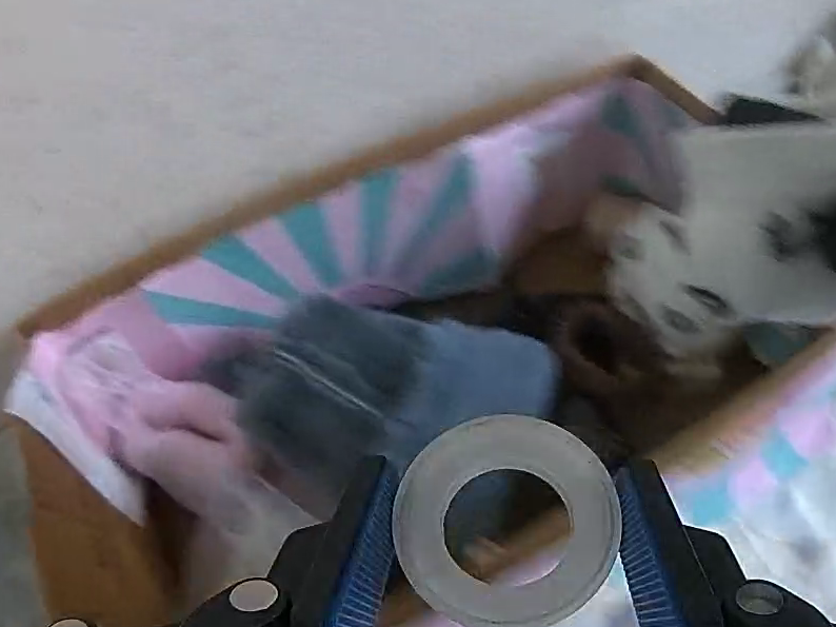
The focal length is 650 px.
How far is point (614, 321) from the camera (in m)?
0.30
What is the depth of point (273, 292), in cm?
26.6
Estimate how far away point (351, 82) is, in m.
0.24
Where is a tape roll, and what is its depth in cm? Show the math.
Location: (539, 449)
Opposite edges: (427, 603), (584, 445)
Span in the image = √((584 - 427)² + (603 - 445)²) = 223 px
Physical span ≈ 4.5 cm
Distance = focal length × physical span / span in the image = 650 × 4.5 / 223 = 13.1 cm
